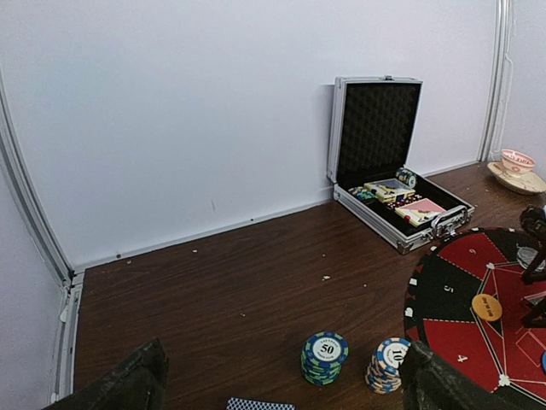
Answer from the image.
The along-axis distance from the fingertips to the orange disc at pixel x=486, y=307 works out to 17 cm.
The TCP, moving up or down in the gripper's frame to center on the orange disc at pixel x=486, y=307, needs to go 16 cm down.
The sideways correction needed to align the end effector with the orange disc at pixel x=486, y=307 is 28 cm right.
